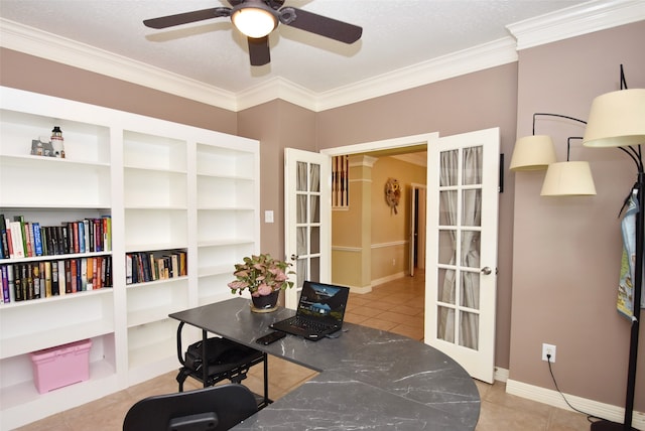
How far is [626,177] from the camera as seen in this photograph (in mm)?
2123

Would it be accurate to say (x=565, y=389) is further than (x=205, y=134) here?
No

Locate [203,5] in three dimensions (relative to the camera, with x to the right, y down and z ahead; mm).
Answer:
(-819, -1440, 2227)

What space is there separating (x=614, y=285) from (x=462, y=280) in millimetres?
987

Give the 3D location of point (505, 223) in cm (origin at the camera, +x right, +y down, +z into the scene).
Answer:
(154, 6, 273)

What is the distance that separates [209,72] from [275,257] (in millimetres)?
2032

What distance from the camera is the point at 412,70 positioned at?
3.14 m

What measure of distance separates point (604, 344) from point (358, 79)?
9.98 feet

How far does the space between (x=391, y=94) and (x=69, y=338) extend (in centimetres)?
352

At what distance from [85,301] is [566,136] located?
3.96 m

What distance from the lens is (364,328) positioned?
179cm

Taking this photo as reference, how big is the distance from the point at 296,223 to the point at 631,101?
2.78 meters

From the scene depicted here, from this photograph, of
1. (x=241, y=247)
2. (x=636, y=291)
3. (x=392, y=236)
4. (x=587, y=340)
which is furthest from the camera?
(x=392, y=236)

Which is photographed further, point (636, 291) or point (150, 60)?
point (150, 60)

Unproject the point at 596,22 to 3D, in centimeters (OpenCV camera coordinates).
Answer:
(185, -131, 220)

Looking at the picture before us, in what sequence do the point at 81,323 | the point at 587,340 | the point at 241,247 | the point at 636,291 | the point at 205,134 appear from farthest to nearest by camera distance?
the point at 241,247 → the point at 205,134 → the point at 81,323 → the point at 587,340 → the point at 636,291

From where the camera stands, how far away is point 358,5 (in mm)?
2209

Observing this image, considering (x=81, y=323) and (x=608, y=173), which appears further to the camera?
(x=81, y=323)

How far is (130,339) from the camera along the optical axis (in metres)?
3.07

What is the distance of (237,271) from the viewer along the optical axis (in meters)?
2.08

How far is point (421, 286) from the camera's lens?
6.20 metres

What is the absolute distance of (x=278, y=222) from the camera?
3572 millimetres

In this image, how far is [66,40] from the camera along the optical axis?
8.67 feet
